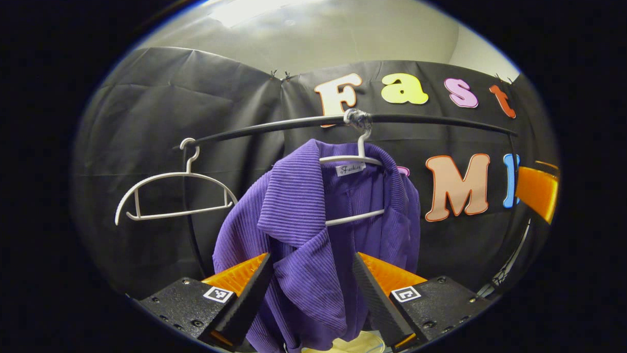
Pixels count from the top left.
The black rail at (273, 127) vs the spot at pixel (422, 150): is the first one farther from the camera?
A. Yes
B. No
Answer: B.
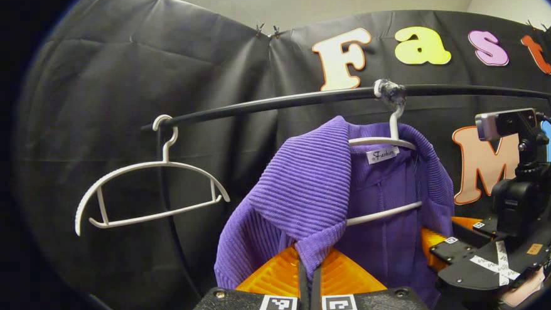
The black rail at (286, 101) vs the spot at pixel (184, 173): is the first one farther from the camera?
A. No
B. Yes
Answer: A.
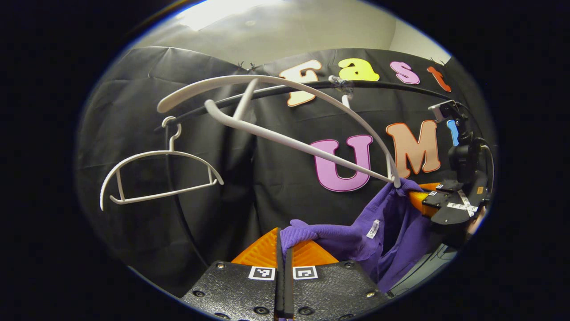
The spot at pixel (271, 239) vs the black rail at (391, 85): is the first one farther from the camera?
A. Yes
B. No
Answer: B.
